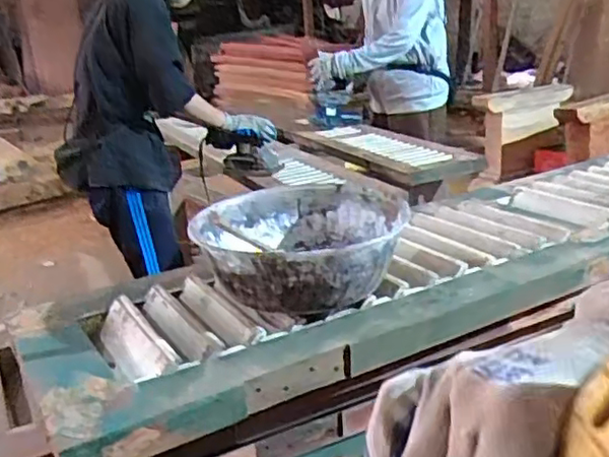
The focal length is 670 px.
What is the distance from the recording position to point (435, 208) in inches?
35.30

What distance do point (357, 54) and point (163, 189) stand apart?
89.7 cm

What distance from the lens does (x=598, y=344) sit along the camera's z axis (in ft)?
0.908

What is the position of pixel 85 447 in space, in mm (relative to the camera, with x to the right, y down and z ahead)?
(-157, 157, 481)

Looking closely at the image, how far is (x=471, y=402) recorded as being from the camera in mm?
266

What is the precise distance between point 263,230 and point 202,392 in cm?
25.8

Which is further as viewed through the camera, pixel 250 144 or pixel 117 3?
pixel 250 144

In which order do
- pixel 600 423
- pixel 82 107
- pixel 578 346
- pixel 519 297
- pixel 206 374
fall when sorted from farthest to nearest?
pixel 82 107, pixel 519 297, pixel 206 374, pixel 578 346, pixel 600 423

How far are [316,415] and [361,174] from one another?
1236mm

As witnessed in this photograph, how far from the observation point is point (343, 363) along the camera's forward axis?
58.7cm

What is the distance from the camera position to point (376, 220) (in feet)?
2.334

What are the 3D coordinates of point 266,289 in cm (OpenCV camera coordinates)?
(-3.4, 5.5, 59.7)

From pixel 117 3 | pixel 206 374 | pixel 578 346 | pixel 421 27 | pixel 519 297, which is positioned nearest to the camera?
pixel 578 346

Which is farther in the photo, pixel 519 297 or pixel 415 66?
pixel 415 66

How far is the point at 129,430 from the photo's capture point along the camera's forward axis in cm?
49.4

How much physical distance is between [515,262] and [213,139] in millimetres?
1376

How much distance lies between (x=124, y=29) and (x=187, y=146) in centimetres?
95.6

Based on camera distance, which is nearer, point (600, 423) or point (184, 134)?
point (600, 423)

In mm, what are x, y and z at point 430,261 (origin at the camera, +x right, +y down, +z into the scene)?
(138, 36, 734)

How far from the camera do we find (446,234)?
81.6 cm

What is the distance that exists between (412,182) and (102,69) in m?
0.879

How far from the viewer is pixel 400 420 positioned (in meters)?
0.300

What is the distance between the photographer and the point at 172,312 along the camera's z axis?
0.659m
